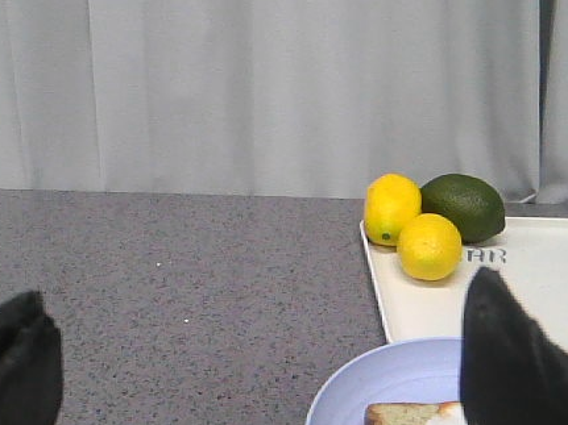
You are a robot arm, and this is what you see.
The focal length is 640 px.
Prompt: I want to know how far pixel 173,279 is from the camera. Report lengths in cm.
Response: 60.0 cm

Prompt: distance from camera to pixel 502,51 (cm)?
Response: 72.2 cm

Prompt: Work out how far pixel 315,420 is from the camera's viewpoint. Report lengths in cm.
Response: 39.0 cm

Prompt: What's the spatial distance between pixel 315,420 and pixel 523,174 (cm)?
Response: 50.9 cm

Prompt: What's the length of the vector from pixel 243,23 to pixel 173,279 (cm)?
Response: 30.7 cm

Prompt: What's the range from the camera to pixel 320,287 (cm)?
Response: 59.4 cm

